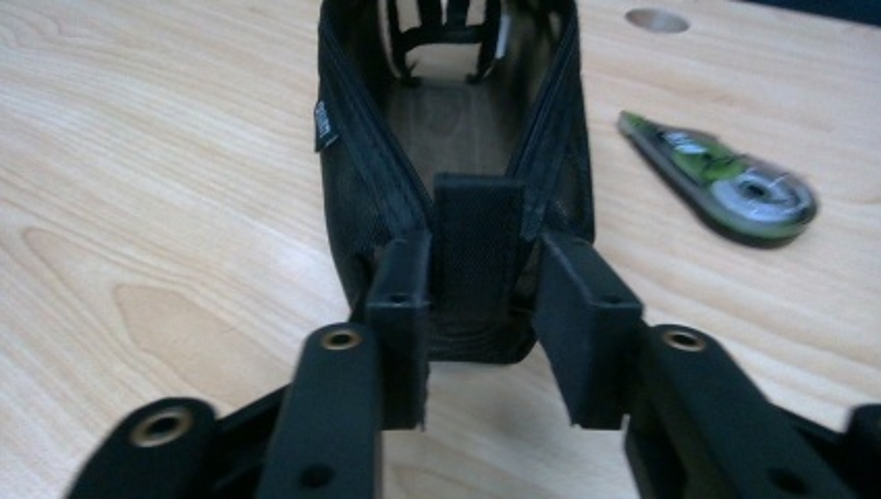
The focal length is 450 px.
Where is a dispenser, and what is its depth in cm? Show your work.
Position in the image: (730, 181)
Edges: (634, 144), (807, 225)
Size in the image = sqrt((807 - 634)^2 + (225 - 144)^2) = 191 px
Physical size: about 8.7 cm
Depth = focal length * physical size / size in the image = 450 * 8.7 / 191 = 20.5 cm
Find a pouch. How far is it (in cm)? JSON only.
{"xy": [458, 125], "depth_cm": 24.1}
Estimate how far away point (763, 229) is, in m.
0.189
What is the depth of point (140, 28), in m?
0.323
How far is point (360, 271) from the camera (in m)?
0.117
